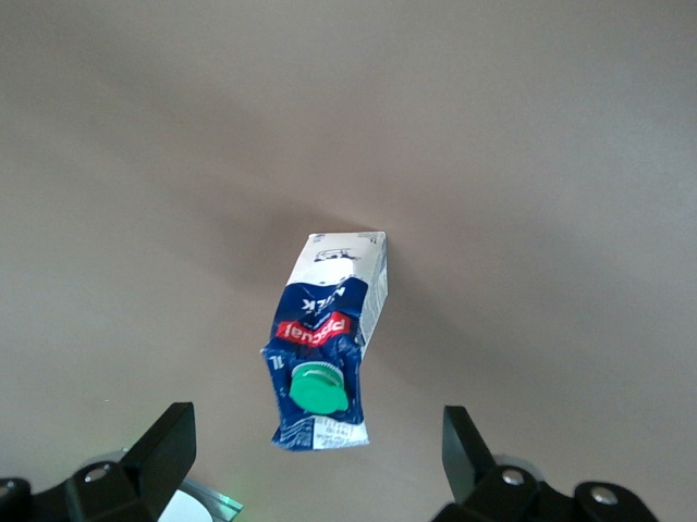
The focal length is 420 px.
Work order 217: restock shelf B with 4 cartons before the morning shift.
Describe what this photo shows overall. A single blue and white carton with a green cap and a red label sits on a plain greyish surface. Soft shadows spread around it. Two dark gripper parts with visible screws reach in from the bottom corners.
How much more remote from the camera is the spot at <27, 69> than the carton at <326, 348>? Roughly 120 mm.
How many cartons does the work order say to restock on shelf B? 4 cartons
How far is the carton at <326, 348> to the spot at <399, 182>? Close to 185 mm.
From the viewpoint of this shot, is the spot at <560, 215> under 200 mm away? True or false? false
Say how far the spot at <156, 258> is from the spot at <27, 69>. ~200 mm
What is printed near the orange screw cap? The screw cap is actually green, not orange.
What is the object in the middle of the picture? A drink carton
